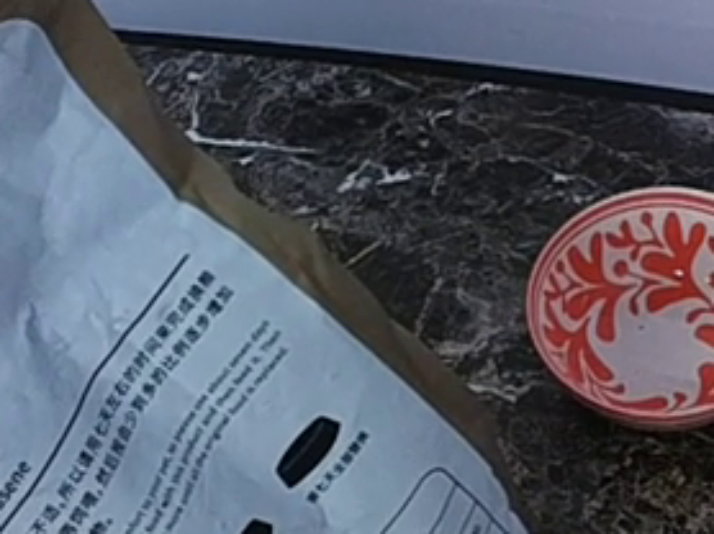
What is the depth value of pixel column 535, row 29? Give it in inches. That's 20.9in.
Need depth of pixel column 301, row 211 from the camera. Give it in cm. 51.2cm from the camera.
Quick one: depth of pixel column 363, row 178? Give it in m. Approximately 0.515m.
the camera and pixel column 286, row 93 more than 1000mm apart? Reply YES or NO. NO
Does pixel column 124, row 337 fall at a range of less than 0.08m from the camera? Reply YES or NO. NO
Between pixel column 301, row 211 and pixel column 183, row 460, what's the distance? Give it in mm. Straight line: 343mm.
